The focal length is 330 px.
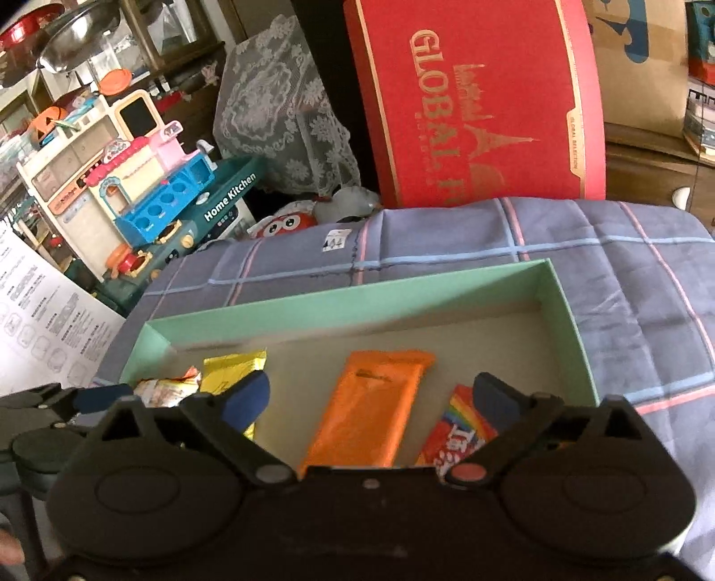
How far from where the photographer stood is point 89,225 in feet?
2.049

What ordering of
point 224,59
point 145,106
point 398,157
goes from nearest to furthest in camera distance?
1. point 398,157
2. point 145,106
3. point 224,59

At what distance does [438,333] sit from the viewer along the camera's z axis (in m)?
0.259

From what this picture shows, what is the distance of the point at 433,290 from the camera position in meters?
0.238

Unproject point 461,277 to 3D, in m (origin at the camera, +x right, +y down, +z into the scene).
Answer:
(0.064, -0.011, 0.227)

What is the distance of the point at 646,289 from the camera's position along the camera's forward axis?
220 mm

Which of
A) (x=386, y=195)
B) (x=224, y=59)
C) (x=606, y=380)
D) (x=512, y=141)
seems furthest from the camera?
(x=224, y=59)

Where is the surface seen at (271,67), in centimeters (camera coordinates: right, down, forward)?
(-27.8, -64.3, 75.3)

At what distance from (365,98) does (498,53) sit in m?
0.205

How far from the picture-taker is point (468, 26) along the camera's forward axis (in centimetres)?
31.0

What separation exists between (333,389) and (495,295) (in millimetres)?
143

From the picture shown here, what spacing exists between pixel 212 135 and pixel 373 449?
1.127m

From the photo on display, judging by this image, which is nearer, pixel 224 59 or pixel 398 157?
pixel 398 157

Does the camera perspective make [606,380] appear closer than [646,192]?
Yes

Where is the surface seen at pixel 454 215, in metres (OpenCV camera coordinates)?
(0.094, -0.086, 0.352)

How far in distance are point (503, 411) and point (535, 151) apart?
40.2 cm

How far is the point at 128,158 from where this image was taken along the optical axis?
62.1 centimetres

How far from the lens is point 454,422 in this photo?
7.97 inches

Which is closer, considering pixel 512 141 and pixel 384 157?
pixel 512 141

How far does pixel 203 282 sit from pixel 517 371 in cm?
39.2

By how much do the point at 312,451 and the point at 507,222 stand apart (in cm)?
28.2

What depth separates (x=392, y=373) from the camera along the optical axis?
22.2 centimetres

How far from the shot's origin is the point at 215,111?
0.935 meters
